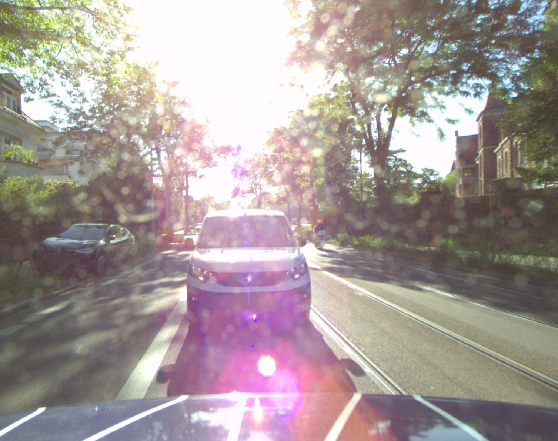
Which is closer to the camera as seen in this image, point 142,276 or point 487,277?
point 487,277

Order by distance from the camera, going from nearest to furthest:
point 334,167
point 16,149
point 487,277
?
point 487,277 < point 16,149 < point 334,167

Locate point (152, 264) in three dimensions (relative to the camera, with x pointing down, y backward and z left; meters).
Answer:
(1.84, -13.40, 5.30)

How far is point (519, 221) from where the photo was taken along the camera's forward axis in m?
13.1

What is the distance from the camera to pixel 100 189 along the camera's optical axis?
26.8 metres

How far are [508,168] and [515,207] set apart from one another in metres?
41.7

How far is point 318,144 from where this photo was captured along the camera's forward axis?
25300mm

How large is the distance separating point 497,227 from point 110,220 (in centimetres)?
2168

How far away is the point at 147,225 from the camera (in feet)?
109

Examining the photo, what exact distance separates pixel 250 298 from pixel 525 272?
8.04 meters

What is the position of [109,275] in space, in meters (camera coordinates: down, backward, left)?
(1.84, -10.72, 5.74)

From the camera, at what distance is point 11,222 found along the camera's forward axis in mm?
12436

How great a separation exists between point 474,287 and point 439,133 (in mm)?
11777

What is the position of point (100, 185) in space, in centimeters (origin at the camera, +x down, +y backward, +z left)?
(-285, -2630, 1486)

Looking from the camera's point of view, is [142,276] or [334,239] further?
[334,239]

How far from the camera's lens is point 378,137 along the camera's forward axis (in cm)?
1530

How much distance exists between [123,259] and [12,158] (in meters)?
14.1

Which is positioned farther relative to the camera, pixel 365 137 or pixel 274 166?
pixel 274 166

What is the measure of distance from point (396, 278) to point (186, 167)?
116 feet

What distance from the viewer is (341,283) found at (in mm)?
9151

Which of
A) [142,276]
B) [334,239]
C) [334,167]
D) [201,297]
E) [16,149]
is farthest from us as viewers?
[334,167]

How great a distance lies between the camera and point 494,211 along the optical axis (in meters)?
14.0

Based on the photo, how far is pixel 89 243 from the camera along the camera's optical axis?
9.92 meters
